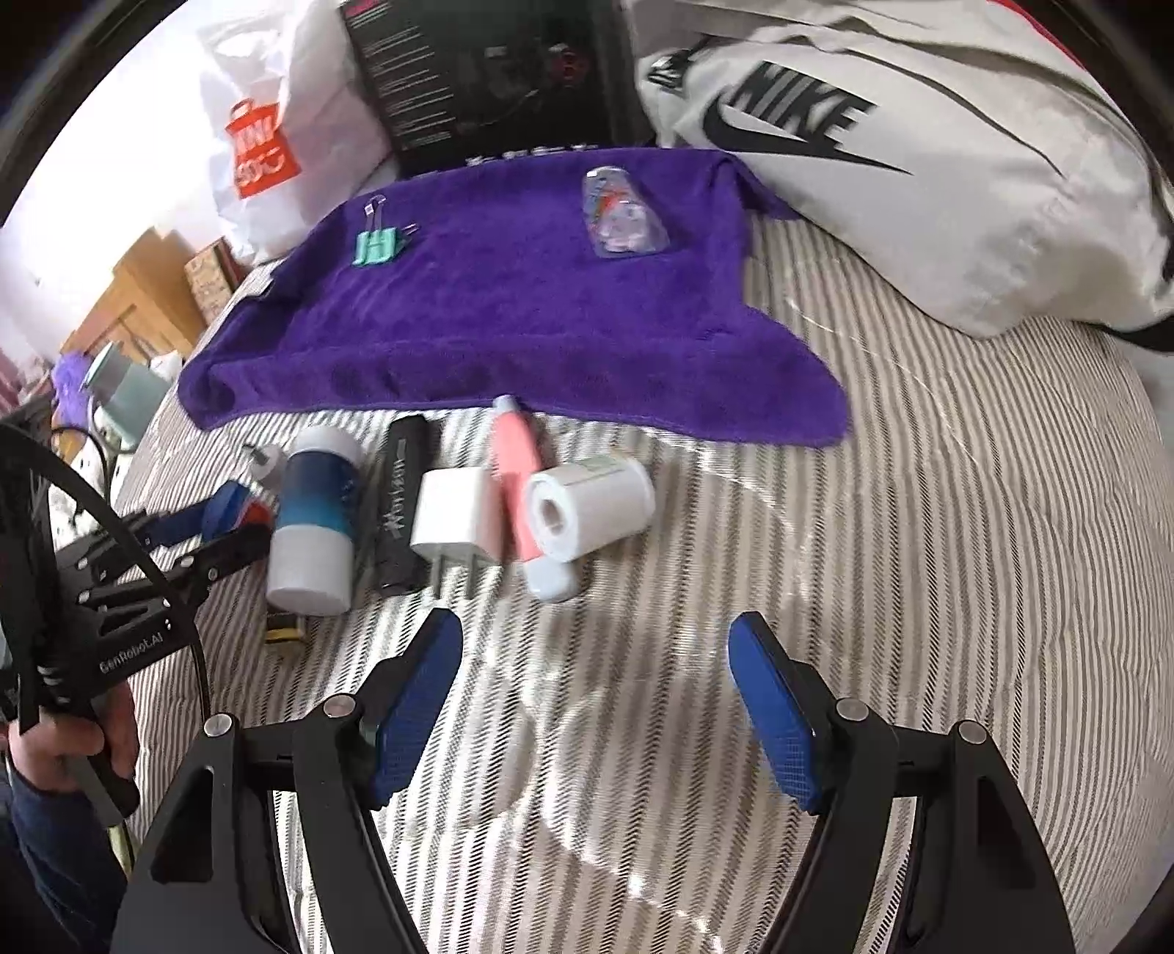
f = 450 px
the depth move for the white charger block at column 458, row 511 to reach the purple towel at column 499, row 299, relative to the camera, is farther
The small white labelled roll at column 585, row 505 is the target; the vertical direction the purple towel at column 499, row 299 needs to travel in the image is down.
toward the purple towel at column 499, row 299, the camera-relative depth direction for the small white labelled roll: farther
